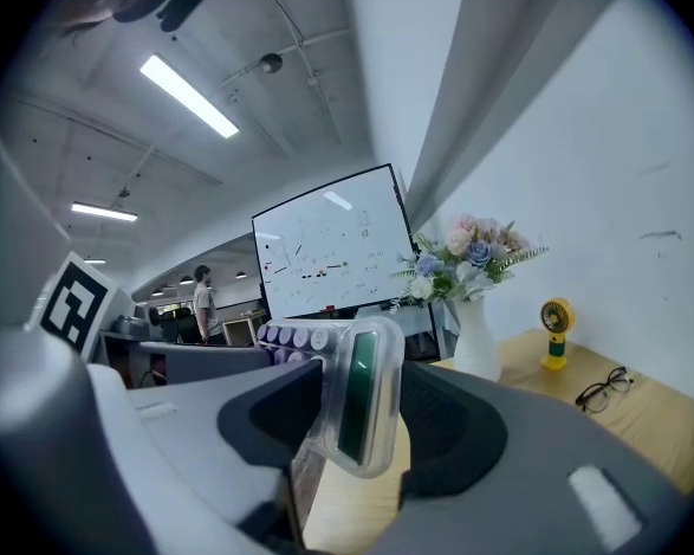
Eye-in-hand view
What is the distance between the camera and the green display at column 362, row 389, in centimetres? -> 8.5 cm
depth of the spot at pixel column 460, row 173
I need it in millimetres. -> 602 mm
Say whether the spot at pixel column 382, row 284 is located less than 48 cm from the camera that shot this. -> no
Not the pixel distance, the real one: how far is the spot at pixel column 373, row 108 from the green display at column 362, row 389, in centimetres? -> 185.9 cm
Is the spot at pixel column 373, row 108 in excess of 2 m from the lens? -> no
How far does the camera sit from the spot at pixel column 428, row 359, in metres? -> 1.071 m
